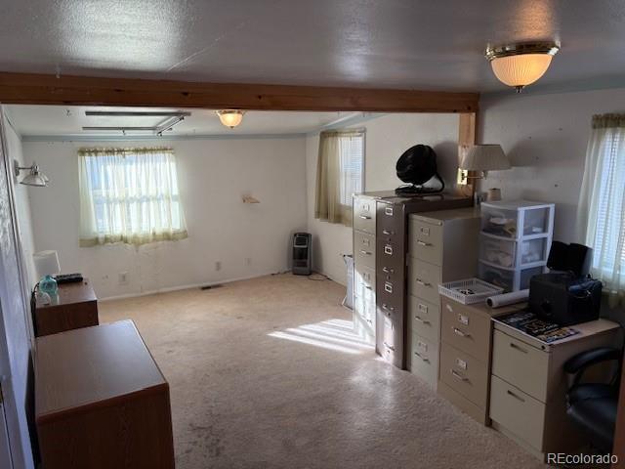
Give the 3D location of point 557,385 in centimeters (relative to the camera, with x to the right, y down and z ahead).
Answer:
(134, 83, 241)

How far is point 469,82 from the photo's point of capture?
279 cm

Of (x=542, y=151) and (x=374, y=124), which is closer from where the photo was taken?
(x=542, y=151)

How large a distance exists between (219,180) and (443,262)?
376cm

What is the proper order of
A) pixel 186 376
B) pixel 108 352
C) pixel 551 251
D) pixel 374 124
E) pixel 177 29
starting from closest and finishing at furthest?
pixel 177 29 → pixel 108 352 → pixel 551 251 → pixel 186 376 → pixel 374 124

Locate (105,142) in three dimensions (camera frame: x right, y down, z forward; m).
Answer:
(-2.53, -1.13, 5.37)

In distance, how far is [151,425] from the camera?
1890 mm

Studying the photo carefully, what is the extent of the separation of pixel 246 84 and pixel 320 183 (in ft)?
11.3

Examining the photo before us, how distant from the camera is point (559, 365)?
239cm

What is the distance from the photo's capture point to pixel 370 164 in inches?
199

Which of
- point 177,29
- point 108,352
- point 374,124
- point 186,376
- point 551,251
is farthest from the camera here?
point 374,124

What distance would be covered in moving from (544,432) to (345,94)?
2.34m

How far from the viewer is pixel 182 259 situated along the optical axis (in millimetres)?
5984

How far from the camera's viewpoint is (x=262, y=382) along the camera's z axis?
11.3 feet

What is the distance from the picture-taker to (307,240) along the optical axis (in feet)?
21.0

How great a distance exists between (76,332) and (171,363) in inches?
52.8

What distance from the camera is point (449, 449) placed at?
2.63 meters

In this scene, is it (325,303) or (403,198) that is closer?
(403,198)

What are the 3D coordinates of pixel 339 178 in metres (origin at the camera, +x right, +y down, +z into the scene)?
(0.35, -0.73, 5.72)

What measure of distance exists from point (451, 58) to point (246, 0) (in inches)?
45.8

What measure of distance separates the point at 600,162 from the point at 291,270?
4574 millimetres

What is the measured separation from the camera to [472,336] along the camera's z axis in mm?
2871

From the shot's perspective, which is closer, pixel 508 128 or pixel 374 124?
pixel 508 128
